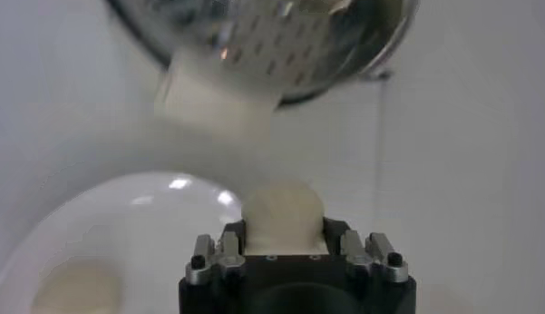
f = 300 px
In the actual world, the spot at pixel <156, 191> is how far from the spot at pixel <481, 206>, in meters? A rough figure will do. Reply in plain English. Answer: Measured in 3D, the distance from the spot at pixel <156, 191> to the spot at pixel <481, 206> is 0.65 meters.
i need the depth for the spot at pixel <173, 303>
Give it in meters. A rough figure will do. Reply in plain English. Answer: The spot at pixel <173, 303> appears at a camera distance of 0.38 meters.
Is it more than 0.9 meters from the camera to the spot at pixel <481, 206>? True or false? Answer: false
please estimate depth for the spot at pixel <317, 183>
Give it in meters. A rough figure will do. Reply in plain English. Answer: Measured from the camera, the spot at pixel <317, 183> is 0.48 meters away.
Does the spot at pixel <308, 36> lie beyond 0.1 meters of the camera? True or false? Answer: true
